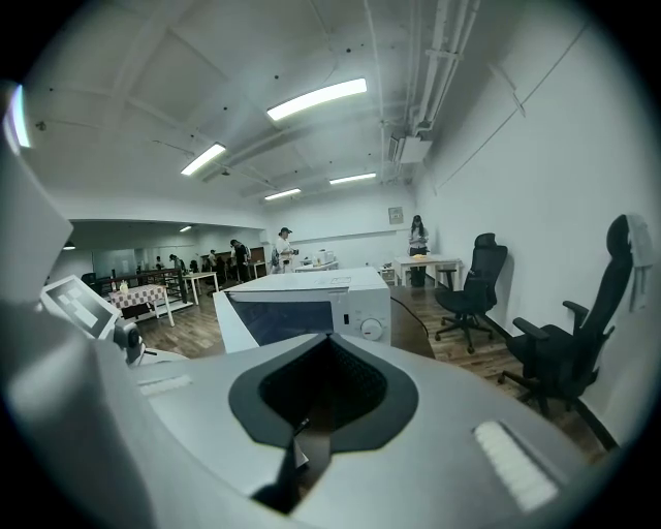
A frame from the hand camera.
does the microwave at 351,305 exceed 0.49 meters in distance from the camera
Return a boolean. false
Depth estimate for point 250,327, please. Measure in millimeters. 456 millimeters or so.
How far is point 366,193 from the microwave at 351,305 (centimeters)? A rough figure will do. My estimate is 522 centimeters.
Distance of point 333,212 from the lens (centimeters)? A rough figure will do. The depth is 523 centimeters.
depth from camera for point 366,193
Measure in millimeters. It's 4871 millimeters away.
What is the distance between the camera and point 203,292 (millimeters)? I'd estimate 4423 millimeters.
